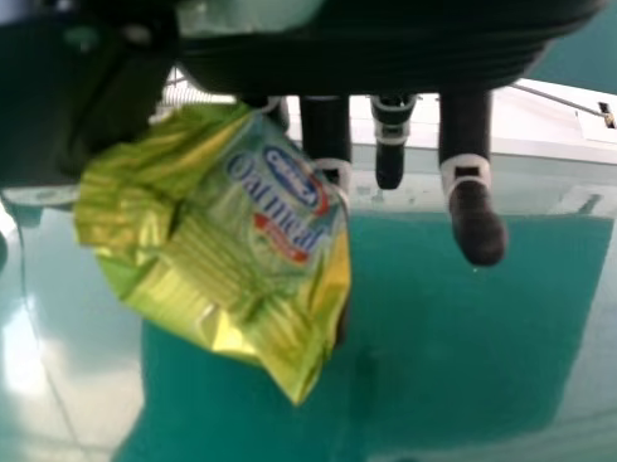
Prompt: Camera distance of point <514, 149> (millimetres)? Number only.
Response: 558

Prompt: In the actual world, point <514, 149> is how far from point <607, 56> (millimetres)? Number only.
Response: 270

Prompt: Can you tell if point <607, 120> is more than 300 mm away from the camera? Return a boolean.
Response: true

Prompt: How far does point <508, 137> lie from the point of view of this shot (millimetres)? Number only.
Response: 553

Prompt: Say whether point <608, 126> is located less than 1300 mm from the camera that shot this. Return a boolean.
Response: true

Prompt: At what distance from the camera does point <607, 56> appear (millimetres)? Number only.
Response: 617

